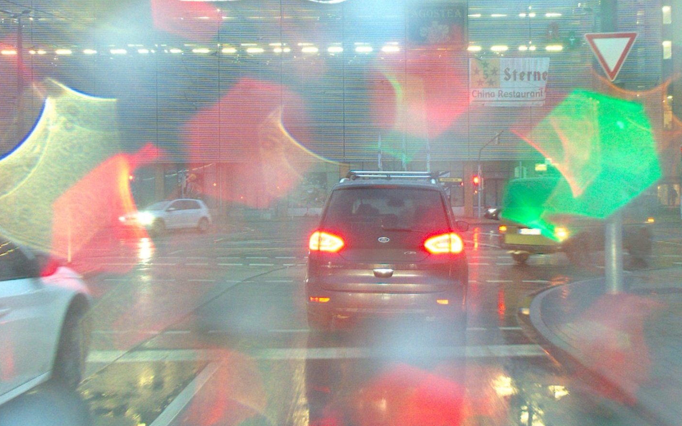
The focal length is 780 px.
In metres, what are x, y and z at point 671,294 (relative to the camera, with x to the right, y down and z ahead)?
(5.08, 1.19, 11.64)

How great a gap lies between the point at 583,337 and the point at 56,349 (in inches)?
216

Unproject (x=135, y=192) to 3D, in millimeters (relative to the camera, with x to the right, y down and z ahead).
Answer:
(-17793, -1699, 68747)

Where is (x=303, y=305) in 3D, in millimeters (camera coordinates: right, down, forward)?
(-387, 911, 8052)

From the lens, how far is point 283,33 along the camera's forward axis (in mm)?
67270

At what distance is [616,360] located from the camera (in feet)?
23.3

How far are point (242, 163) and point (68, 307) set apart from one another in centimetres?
6466

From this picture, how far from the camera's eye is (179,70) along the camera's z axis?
2675 inches

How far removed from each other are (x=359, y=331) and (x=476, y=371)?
1.25 m

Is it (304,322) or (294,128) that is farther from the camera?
(294,128)

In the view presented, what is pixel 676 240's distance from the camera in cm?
1181

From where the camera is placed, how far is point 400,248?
7.95m

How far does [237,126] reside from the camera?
67.5 m

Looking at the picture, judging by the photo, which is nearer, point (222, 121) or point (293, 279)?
point (293, 279)

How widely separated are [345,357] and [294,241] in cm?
128

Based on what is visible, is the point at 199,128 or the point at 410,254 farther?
the point at 199,128

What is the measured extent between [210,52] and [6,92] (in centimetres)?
5733

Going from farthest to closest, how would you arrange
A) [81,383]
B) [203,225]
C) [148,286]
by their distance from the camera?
[203,225] → [148,286] → [81,383]

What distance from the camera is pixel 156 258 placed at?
60.5ft

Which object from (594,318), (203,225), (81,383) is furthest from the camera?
(203,225)

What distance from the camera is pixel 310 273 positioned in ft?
26.6

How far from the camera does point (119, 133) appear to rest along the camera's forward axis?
68198 millimetres

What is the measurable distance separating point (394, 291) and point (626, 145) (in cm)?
6267
